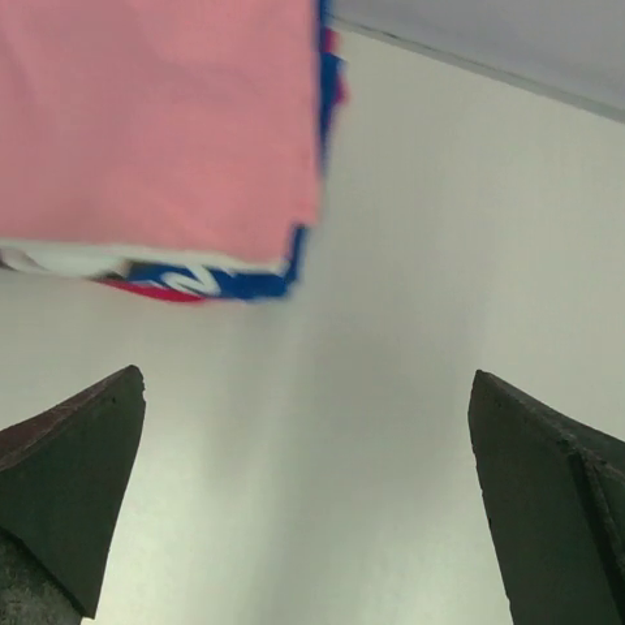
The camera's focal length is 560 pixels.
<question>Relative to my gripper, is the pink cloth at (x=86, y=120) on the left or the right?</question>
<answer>Left.</answer>
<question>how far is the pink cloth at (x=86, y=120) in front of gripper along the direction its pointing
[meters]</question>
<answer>0.202 m.</answer>
